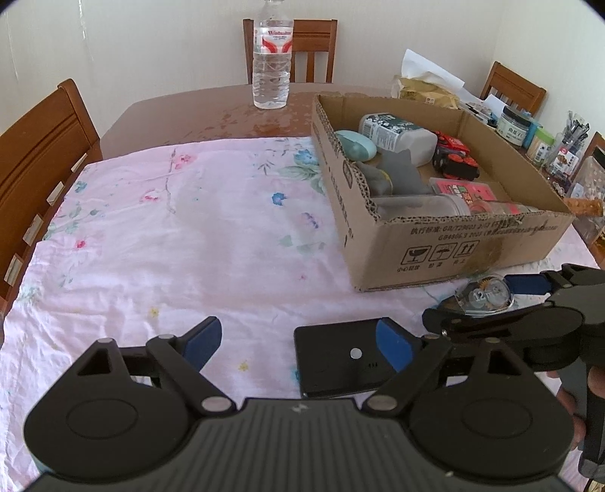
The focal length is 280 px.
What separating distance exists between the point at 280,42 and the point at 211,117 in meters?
0.172

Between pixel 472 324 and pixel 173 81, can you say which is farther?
pixel 173 81

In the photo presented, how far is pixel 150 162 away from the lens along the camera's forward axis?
1.046 ft

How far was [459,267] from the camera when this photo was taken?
20.9 centimetres

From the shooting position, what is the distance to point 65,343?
0.161m

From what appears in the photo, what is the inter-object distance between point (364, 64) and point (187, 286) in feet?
4.295

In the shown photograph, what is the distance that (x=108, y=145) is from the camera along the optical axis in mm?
375

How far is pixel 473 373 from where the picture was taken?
0.222 ft

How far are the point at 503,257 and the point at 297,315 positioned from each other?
19.4cm

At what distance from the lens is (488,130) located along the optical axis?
0.303 meters

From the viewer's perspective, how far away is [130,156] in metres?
0.330

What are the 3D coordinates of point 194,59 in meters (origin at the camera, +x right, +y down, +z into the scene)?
(-0.450, -0.836, 0.940)

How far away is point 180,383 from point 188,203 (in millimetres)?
236

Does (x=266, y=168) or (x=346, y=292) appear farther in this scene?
(x=266, y=168)

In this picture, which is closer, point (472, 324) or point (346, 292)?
point (472, 324)

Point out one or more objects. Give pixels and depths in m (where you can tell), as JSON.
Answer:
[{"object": "tall water bottle", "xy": [272, 64]}, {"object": "cloth", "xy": [170, 227], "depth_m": 0.247}]

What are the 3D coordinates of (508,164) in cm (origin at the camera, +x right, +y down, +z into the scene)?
(27.2, -11.8, 27.9)

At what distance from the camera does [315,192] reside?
0.292 meters
